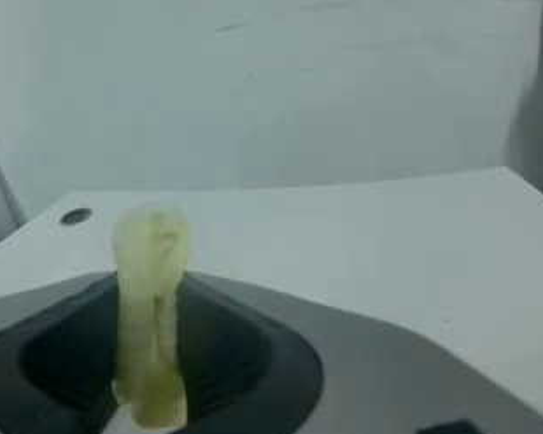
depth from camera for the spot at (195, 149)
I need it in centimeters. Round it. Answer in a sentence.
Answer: It's 70 centimetres away.
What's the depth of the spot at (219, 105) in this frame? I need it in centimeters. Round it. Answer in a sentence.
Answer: I'd estimate 64 centimetres.
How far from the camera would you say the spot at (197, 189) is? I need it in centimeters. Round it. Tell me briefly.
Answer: About 77 centimetres.
